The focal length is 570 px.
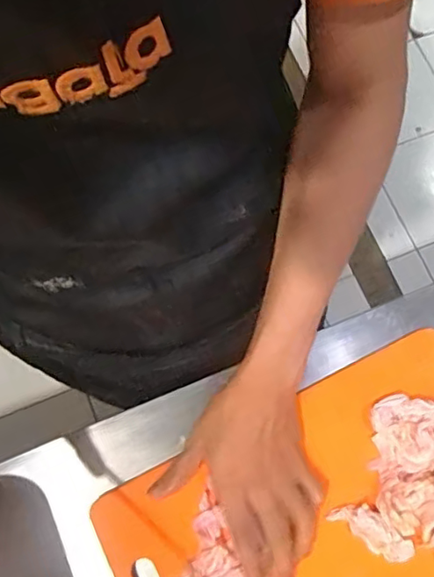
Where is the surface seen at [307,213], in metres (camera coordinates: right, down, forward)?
(0.067, -0.054, 0.416)

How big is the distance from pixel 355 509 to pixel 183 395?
0.186m

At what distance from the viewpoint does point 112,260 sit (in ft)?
1.250

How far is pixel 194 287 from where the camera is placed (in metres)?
0.457

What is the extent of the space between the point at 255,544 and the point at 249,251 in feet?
0.764

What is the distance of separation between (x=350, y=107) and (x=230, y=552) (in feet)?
1.166

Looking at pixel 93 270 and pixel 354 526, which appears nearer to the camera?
pixel 93 270

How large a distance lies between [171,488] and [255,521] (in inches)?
3.05

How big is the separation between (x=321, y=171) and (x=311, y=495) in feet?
0.853

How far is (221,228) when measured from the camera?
42.0 centimetres

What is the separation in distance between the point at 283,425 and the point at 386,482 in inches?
4.08

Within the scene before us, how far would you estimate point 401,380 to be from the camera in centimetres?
51.0

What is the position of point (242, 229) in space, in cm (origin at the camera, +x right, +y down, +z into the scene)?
(2.1, -4.4, 43.7)

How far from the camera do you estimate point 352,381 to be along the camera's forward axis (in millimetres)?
523

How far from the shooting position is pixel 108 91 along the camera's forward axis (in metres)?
0.273

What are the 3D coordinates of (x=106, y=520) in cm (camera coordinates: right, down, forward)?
(-9.3, 20.1, 49.6)

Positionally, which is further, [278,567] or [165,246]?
[278,567]

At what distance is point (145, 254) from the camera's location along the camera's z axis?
387 millimetres

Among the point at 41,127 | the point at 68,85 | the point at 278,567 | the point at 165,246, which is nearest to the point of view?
the point at 68,85

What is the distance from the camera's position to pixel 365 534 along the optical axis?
457 millimetres

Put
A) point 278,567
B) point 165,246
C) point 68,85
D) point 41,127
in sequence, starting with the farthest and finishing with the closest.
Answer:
1. point 278,567
2. point 165,246
3. point 41,127
4. point 68,85

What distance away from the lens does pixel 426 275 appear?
4.652 ft
